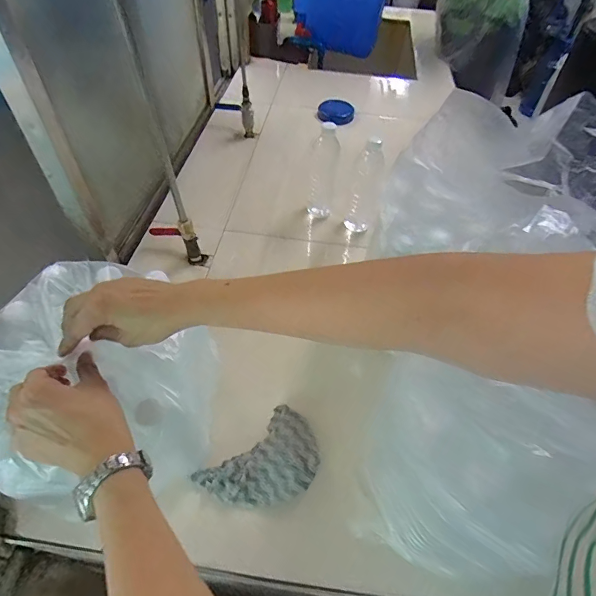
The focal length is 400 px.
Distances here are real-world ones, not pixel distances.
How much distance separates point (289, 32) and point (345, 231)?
1.260 m

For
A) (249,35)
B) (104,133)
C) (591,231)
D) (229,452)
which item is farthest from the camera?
(249,35)

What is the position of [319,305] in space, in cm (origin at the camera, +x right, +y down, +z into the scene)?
(1.6, 0.6, 30.9)

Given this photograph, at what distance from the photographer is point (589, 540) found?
0.241 metres

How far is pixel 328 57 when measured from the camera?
171.3 centimetres

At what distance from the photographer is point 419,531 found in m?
0.456

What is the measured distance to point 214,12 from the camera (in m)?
1.413

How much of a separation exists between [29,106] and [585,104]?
725 millimetres

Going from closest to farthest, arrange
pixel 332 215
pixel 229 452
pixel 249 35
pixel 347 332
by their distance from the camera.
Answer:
pixel 347 332, pixel 229 452, pixel 332 215, pixel 249 35

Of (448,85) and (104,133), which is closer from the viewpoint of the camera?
(104,133)

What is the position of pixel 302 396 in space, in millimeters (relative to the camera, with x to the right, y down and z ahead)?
(8, 164, 661)

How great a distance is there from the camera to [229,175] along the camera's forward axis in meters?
1.286

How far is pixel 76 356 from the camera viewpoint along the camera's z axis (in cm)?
41.2

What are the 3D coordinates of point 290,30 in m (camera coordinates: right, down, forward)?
(-0.030, -1.143, 1.701)

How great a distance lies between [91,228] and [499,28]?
1.918 meters

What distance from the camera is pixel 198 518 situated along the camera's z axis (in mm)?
518

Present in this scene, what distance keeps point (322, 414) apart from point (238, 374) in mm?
154

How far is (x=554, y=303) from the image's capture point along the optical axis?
0.746 ft

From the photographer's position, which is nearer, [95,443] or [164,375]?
[95,443]

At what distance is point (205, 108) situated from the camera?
3.977ft

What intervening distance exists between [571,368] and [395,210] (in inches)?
18.09

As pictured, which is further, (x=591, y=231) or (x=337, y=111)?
(x=337, y=111)

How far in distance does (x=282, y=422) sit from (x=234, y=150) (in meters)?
0.941
